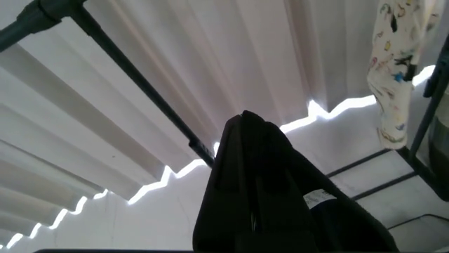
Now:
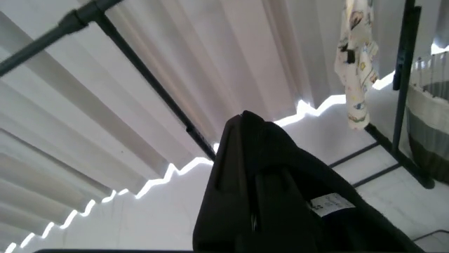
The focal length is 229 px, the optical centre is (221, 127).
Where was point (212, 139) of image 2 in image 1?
[213, 138]
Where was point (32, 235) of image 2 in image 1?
[20, 235]
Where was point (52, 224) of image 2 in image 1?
[39, 225]
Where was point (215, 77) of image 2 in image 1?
[218, 73]
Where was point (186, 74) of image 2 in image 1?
[186, 70]
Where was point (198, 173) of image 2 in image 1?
[196, 175]
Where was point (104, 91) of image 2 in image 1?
[92, 89]
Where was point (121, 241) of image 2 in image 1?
[115, 243]
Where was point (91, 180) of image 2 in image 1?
[81, 180]
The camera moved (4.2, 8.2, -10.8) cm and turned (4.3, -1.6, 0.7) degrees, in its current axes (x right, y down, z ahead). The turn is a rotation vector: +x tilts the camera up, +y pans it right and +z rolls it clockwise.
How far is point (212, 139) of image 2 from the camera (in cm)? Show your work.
In image 1: (213, 138)
Lens distortion: small
With the camera's turn undone = (213, 138) rotated by (-4.3, 1.6, -0.7) degrees = (220, 155)
Disparity in y = 155 - 139 = 16 px
Pixels from centre = 155 - 127 = 28 px
Depth = (focal length · move down - pixels from centre · move ahead) / disparity = (229 · 8.2 - 28 · (-10.8)) / 16 = (1877.8 - (-302.4)) / 16 = 2180.2 / 16 = 136.3 cm
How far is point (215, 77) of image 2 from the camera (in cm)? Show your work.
In image 1: (218, 73)
Lens distortion: small
With the camera's turn undone = (218, 73) rotated by (-4.3, 1.6, -0.7) degrees = (224, 91)
Disparity in y = 91 - 77 = 14 px
Pixels from centre = 91 - 127 = -36 px
Depth = (focal length · move down - pixels from centre · move ahead) / disparity = (229 · 8.2 - (-36) · (-10.8)) / 14 = (1877.8 - 388.8) / 14 = 1489 / 14 = 106.4 cm
